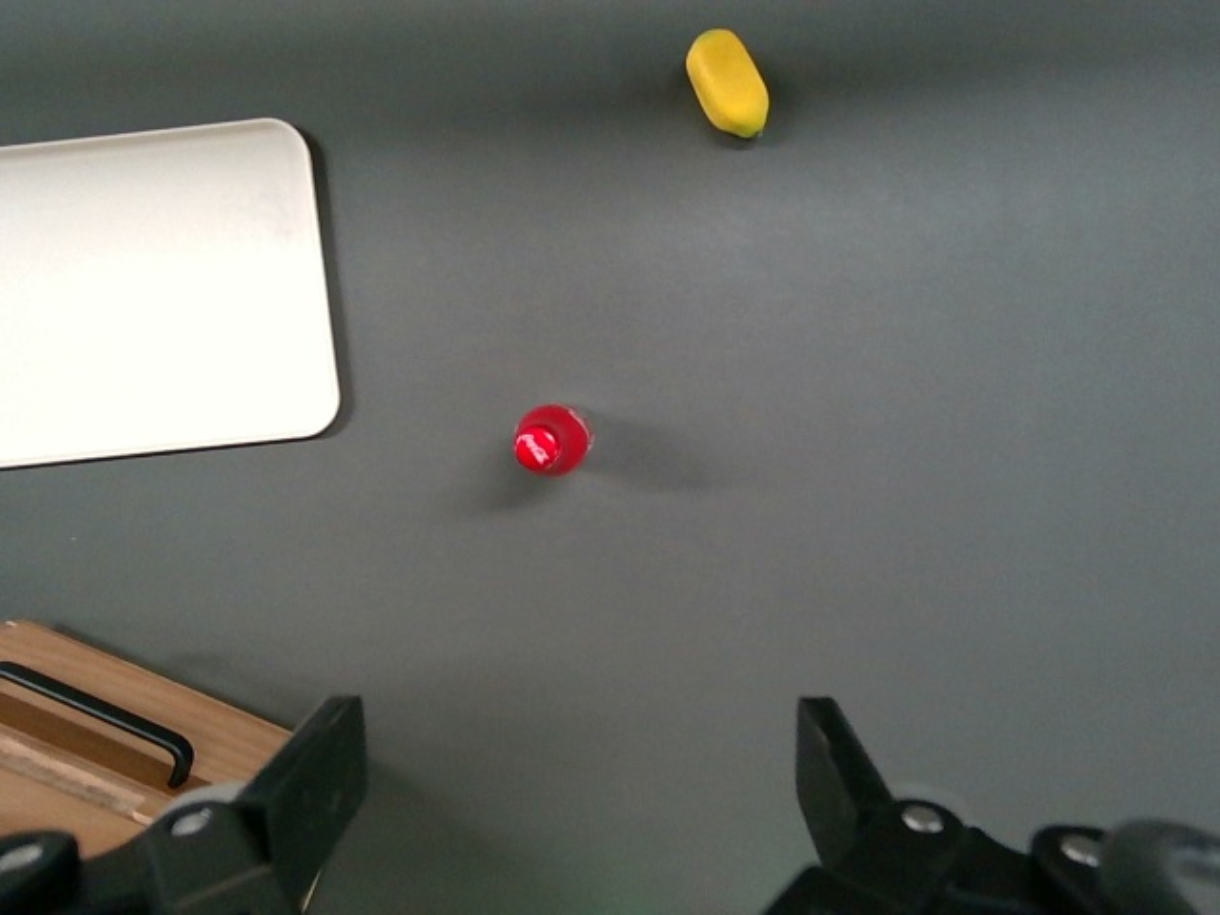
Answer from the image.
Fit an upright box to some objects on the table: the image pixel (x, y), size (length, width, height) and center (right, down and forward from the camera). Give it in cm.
red bottle: [551, 439]; [4.5, 4.5, 16.3]; [-3.8, -1.6, 55.6] cm
yellow mango: [731, 90]; [8.1, 4.9, 4.3]; [9.5, -29.7, 59.4] cm

